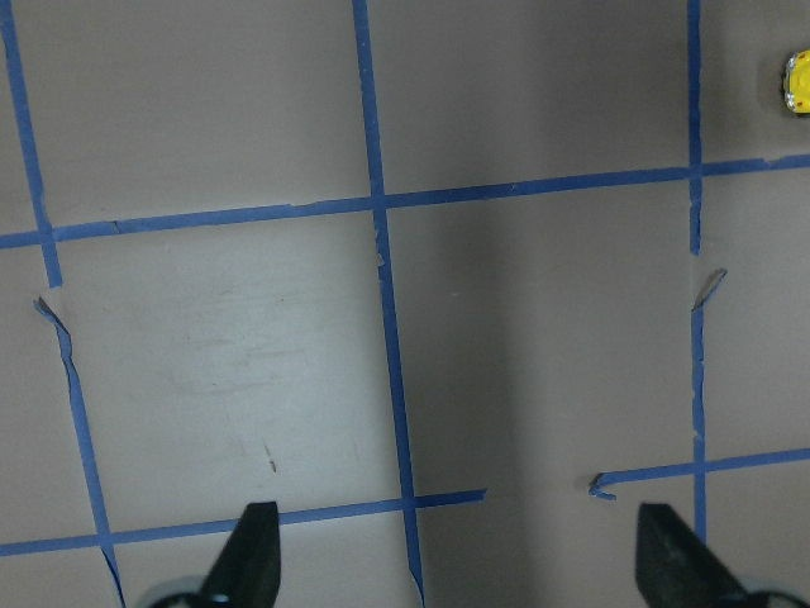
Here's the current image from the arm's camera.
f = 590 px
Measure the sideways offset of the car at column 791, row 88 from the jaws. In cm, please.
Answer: Right: 27.1 cm.
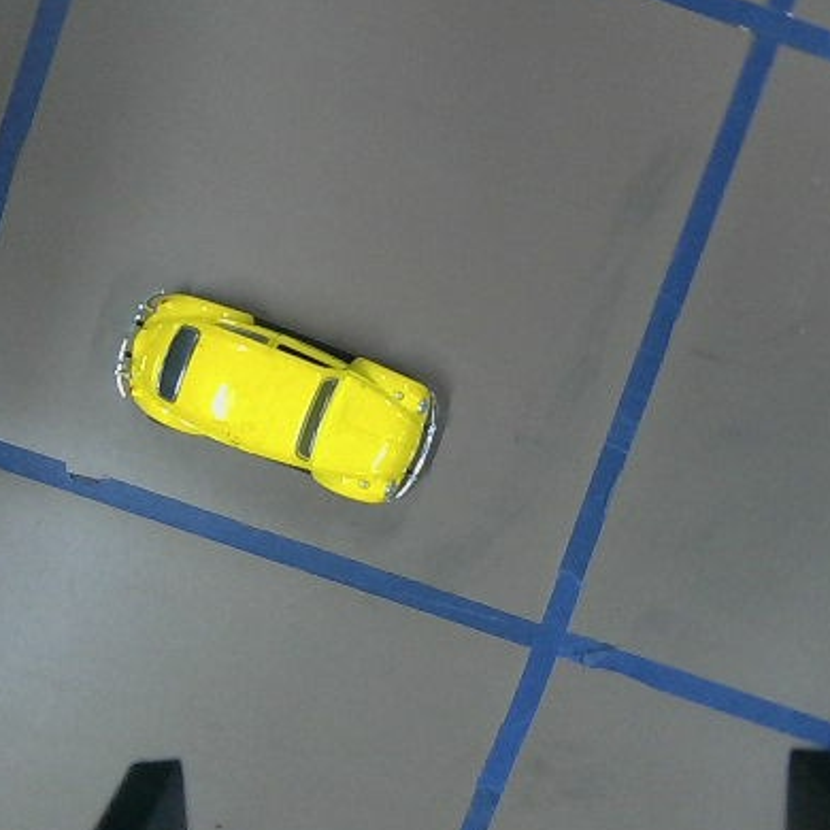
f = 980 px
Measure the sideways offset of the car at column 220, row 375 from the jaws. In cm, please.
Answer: Left: 7.5 cm.
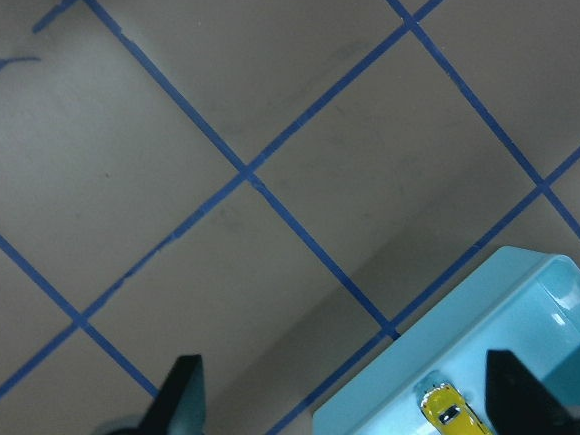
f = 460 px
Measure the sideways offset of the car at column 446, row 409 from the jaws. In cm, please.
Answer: Right: 14.0 cm.
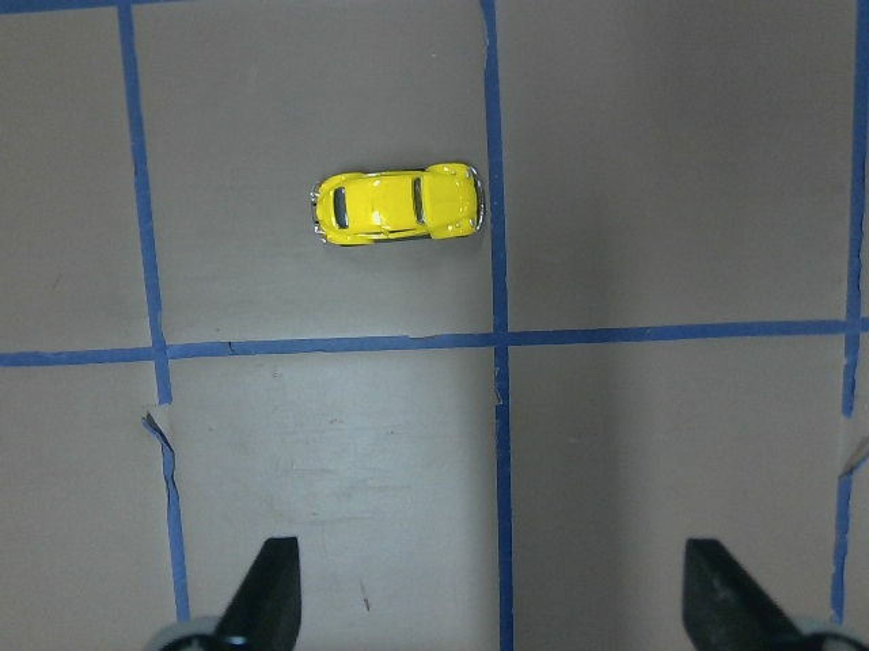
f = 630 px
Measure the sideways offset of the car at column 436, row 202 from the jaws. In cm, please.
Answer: Left: 1.4 cm.
